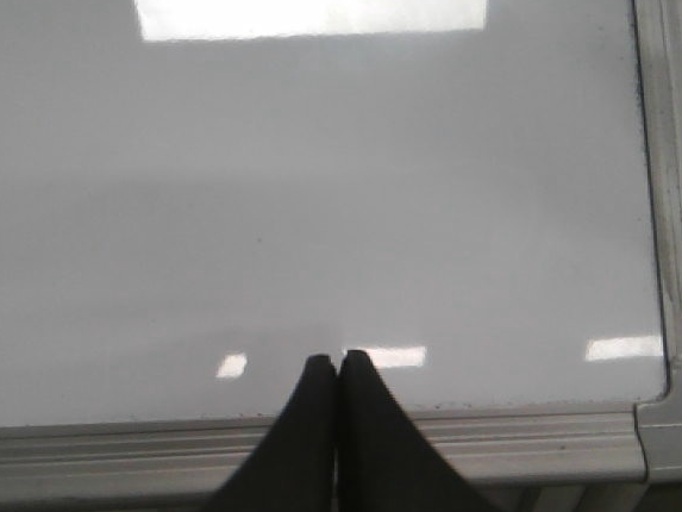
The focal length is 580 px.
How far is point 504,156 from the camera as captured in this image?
170 millimetres

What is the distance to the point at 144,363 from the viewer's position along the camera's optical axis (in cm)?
16.0

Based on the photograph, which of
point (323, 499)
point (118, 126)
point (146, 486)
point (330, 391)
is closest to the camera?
point (323, 499)

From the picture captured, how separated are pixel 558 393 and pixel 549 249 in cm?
4.0

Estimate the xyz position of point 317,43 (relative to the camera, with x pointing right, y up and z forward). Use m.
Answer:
(-0.007, 0.063, 0.172)

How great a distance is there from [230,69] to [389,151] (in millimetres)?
53

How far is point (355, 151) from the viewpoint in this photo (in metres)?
0.169

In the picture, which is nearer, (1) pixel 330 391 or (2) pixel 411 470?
(2) pixel 411 470

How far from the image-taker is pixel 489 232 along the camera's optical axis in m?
0.168

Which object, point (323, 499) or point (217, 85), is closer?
point (323, 499)

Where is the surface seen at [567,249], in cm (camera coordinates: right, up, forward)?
(6.5, 0.2, 16.8)

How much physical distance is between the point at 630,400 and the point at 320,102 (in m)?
0.119

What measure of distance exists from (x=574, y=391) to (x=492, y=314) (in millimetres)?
29

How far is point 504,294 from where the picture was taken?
0.166 m

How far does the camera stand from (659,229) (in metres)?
0.167

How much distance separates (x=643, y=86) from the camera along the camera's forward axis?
0.562 feet

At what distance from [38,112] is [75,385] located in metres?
0.077

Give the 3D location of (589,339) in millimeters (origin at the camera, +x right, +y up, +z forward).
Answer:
(69, -23, 164)

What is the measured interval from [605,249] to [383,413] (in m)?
0.108

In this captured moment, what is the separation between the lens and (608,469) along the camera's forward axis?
0.152m

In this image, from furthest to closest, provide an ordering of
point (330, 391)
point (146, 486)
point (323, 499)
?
point (146, 486) → point (330, 391) → point (323, 499)

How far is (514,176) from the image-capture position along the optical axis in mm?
170
